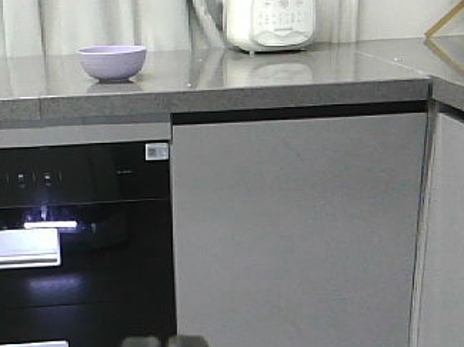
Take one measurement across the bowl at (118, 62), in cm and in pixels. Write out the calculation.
Physical span ≈ 11.3 cm
Endpoints: (82, 62), (143, 62)
Span in the image = 143 - 82 = 61 px
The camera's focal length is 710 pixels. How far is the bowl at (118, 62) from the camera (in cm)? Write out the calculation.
Distance from the camera = focal length · physical span / span in the image = 710 · 11.3 / 61 = 131.5 cm
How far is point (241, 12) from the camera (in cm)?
164.1
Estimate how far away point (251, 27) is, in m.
1.627
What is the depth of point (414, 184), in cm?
131.4
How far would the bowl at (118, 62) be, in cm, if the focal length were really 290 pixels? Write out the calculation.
Distance from the camera = focal length · physical span / span in the image = 290 · 11.3 / 61 = 53.7 cm
